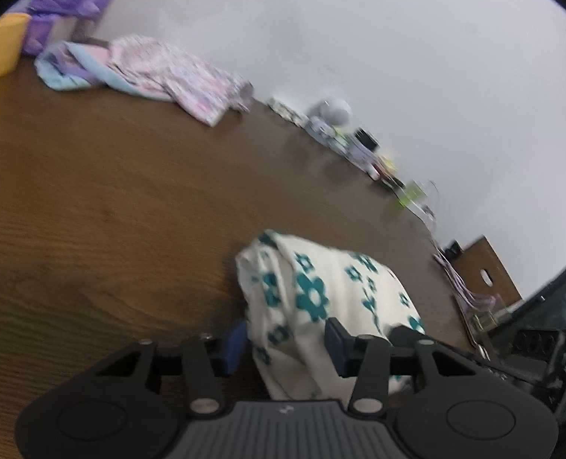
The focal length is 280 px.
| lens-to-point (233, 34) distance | 510 mm |
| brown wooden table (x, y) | (120, 213) |
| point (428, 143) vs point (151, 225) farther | Point (428, 143) |
